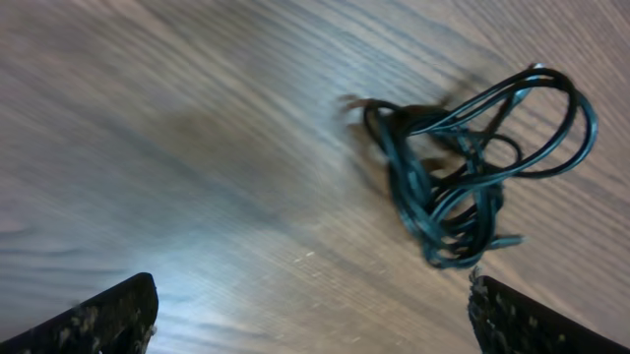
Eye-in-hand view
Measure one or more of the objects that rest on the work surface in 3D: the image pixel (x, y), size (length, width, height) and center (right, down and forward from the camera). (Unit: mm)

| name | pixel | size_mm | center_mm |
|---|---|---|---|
| black cable bundle | [453, 218] | [136, 128, 65] | [101, 2, 219] |

